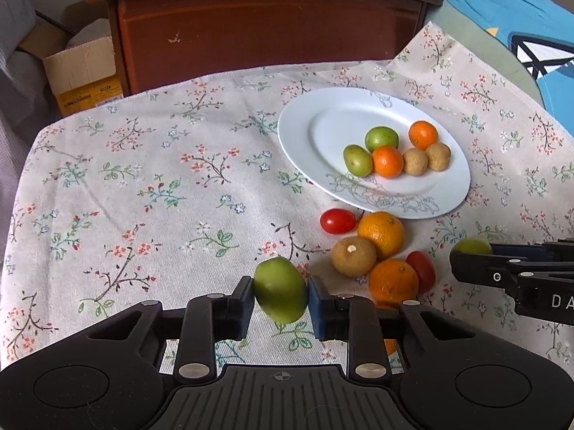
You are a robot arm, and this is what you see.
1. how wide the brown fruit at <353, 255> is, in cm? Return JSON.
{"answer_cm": 3.0}
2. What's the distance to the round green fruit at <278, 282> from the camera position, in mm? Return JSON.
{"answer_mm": 141}
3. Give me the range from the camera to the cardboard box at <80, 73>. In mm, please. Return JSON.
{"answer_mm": 361}
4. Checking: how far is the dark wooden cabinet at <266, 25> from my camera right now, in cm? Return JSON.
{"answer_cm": 32.4}
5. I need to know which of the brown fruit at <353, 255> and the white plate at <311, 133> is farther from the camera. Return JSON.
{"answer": "white plate"}
